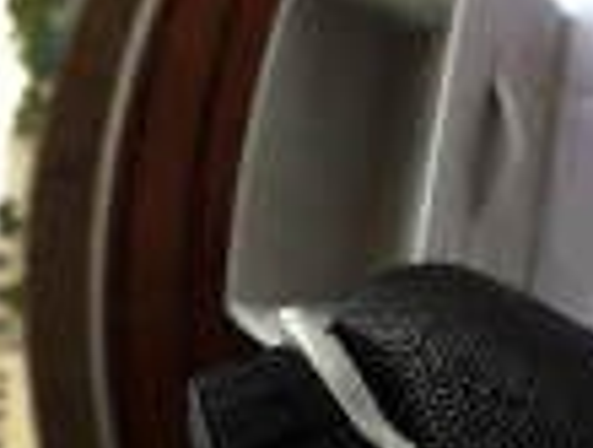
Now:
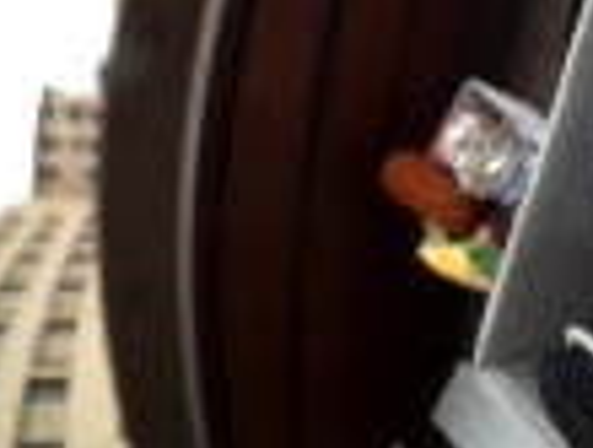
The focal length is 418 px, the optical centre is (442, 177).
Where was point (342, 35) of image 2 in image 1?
[207, 161]
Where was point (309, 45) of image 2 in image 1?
[182, 171]
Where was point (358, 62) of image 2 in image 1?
[221, 181]
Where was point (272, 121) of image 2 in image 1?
[156, 232]
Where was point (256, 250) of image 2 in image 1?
[151, 340]
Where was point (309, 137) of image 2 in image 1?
[187, 243]
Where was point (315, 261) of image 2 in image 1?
[202, 348]
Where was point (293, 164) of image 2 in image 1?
[176, 266]
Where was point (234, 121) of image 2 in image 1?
[127, 233]
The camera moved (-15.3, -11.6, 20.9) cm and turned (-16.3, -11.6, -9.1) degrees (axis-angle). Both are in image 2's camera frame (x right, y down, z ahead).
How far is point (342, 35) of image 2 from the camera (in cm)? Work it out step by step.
Same point in image 1: (207, 161)
Lens distortion: too large to triangulate
Estimated depth ≈ 75.9 cm
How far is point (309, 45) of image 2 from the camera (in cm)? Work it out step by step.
Same point in image 1: (182, 171)
Lens distortion: too large to triangulate
Estimated depth ≈ 73.5 cm
